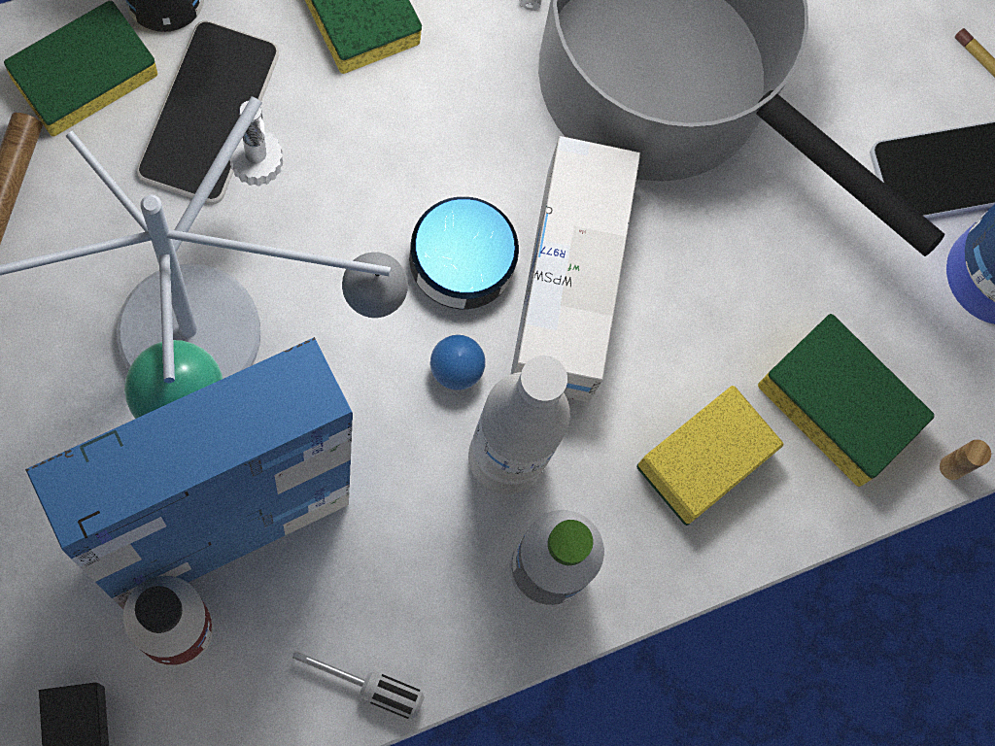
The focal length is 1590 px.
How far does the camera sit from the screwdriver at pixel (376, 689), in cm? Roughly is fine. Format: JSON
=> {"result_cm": 116}
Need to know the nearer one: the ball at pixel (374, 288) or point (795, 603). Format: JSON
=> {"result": "ball at pixel (374, 288)"}
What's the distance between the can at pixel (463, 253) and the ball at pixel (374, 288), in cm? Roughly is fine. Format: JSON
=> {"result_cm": 24}
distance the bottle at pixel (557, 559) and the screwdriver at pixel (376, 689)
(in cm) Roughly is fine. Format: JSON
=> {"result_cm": 18}
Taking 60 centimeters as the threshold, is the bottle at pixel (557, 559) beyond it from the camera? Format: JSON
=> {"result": true}
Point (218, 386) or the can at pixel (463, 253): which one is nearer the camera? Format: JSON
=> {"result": "point (218, 386)"}
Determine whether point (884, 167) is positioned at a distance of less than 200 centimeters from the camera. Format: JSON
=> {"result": true}
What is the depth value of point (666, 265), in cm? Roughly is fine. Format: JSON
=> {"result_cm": 129}
